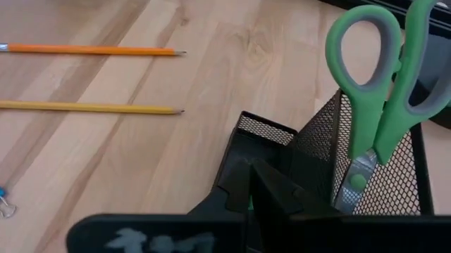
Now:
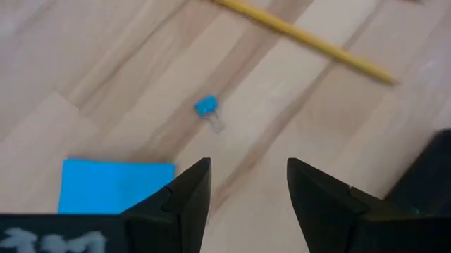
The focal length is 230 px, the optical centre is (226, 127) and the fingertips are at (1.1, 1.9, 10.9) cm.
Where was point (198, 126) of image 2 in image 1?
out of view
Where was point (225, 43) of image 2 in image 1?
[9, 136]
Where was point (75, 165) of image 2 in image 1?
out of view
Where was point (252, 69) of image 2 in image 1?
[42, 148]
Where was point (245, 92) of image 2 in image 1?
[37, 170]
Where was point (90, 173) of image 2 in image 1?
out of view
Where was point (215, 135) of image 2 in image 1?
[8, 221]
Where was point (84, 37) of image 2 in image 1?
out of view
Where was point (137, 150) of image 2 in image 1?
out of view
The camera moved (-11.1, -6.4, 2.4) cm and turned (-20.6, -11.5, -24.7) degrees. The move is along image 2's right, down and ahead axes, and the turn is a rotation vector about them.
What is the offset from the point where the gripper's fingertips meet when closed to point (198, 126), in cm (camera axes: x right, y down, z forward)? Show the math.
In image 1: out of view, so can't triangulate
Depth by eye: about 16.3 cm
Right of the camera = (x - centre x) * depth / focal length = (198 - 226) * 16.3 / 230 = -2.0 cm
Down from the camera = (y - centre y) * depth / focal length = (126 - 127) * 16.3 / 230 = -0.1 cm
From the fingertips = (right, down, depth) - fingertips = (-2.0, -0.1, 16.3) - (1.1, 1.9, 10.9) = (-3.1, -2.0, 5.4) cm
If I closed now, would that point be between the fingertips? no
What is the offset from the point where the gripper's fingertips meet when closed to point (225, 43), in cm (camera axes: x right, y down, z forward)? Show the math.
In image 1: (9, 136)
Lens distortion: small
Corrected for the turn = (9, 136) rotated by (20.6, 11.5, 24.7) degrees = (95, -23)
Parallax in x = 95 - 225 = -130 px
Pixels from centre = 95 - 226 = -131 px
Depth = (focal length * move right - pixels from centre * move ahead) / parallax = (230 * (-11.1) - (-131) * 2.4) / (-130) = (-2553 - (-314.4)) / (-130) = -2238.6 / (-130) = 17.2 cm
Right of the camera = (x - centre x) * depth / focal length = (225 - 226) * 17.2 / 230 = -0.1 cm
Down from the camera = (y - centre y) * depth / focal length = (43 - 127) * 17.2 / 230 = -6.3 cm
From the fingertips = (right, down, depth) - fingertips = (-0.1, -6.3, 17.2) - (1.1, 1.9, 10.9) = (-1.2, -8.2, 6.3) cm
If I closed now, would that point be between the fingertips? no
